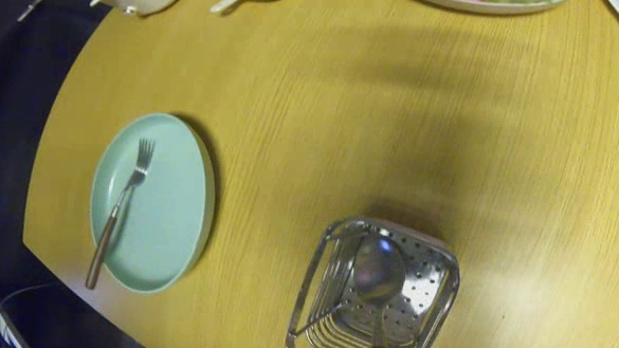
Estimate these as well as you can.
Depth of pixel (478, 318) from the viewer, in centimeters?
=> approx. 21.5 centimeters
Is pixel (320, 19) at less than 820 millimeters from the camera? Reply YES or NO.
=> YES
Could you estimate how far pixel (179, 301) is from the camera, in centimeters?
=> approx. 33.8 centimeters
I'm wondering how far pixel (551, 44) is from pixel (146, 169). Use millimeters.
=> approx. 429 millimeters
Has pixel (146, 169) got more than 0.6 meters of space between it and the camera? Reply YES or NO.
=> NO
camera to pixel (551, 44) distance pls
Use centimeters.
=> approx. 23.8 centimeters
